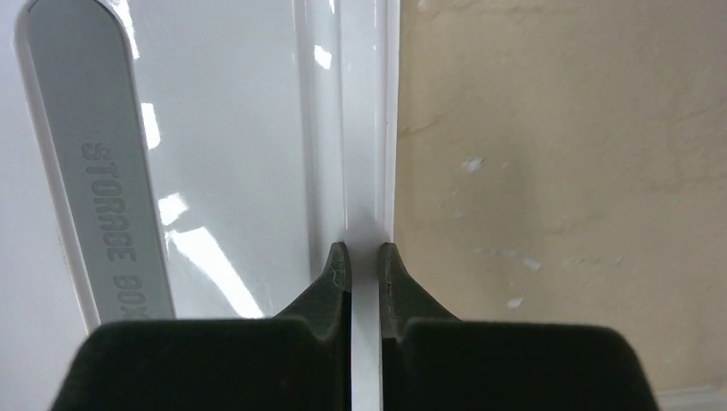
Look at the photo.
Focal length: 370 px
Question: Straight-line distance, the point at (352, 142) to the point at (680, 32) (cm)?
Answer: 12.2 cm

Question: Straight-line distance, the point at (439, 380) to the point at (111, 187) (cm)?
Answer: 15.0 cm

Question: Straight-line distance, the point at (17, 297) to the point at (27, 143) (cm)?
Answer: 6.6 cm

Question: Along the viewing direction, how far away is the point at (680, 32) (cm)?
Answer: 13.0 cm

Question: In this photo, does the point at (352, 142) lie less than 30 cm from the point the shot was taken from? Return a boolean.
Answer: true

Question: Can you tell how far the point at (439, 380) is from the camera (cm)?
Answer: 3.2 cm

